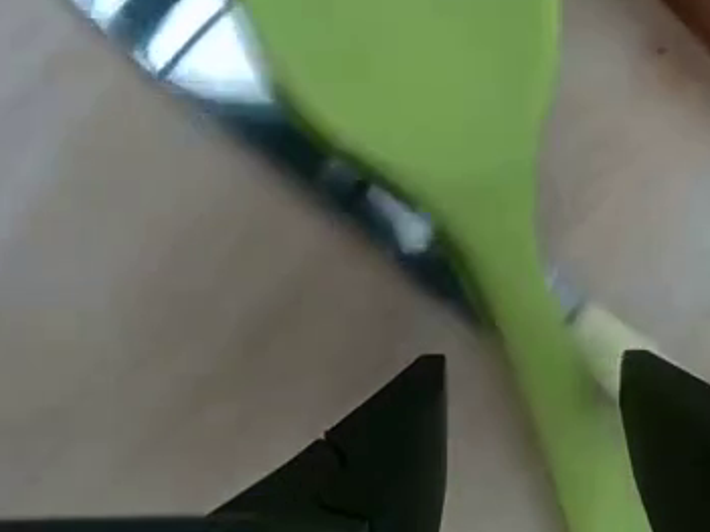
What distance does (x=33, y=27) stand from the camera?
0.292 ft

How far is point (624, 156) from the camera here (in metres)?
0.112

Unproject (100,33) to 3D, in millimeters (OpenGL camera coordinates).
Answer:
(-32, 30, -91)

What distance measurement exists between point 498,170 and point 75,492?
0.075 m

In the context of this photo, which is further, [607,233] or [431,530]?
[607,233]

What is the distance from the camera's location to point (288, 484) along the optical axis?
0.066 meters

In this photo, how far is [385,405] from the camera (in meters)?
0.084

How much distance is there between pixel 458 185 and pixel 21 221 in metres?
0.058

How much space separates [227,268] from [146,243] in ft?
0.036

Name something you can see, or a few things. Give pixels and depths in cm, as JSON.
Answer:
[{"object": "green spoon", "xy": [421, 11], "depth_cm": 9.0}, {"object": "green handle", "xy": [537, 393], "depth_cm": 10.8}]

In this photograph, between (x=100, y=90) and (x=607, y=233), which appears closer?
(x=100, y=90)

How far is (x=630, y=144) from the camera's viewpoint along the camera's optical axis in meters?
0.111

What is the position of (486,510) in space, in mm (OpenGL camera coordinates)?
(23, -43, -114)

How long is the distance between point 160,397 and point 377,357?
0.032 meters

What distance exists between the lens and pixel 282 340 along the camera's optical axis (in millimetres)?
102

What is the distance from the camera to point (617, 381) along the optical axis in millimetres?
111

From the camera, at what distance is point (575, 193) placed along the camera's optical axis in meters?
0.110
